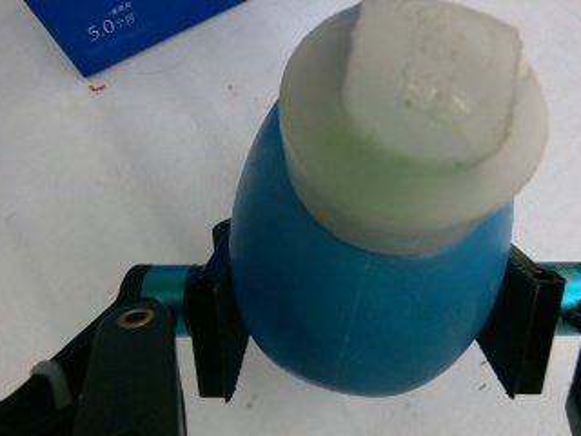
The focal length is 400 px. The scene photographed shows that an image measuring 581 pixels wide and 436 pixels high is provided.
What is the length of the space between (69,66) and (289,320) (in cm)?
30.5

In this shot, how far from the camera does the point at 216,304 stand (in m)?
0.072

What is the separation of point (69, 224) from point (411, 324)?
243 millimetres

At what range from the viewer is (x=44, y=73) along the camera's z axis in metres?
0.291

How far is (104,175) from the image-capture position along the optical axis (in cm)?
26.0

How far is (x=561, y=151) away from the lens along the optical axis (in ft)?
0.832

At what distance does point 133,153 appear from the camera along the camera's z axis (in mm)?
265

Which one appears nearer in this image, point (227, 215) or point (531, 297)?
point (531, 297)

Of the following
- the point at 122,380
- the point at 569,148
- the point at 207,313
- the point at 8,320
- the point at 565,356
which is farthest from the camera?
the point at 569,148

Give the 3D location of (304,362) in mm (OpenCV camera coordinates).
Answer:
(3, 26, 70)

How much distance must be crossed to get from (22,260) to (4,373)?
0.205 feet

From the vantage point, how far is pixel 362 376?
6.8 cm

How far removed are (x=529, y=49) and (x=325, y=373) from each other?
0.317 meters

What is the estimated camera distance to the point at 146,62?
29.2 cm

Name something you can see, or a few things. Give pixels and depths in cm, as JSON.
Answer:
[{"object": "white cap", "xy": [414, 118], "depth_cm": 4.0}]

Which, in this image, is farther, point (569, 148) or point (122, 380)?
point (569, 148)

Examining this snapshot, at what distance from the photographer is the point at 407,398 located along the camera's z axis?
20.5 centimetres

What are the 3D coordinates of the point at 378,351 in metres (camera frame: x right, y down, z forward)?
(0.015, 0.022, 0.064)
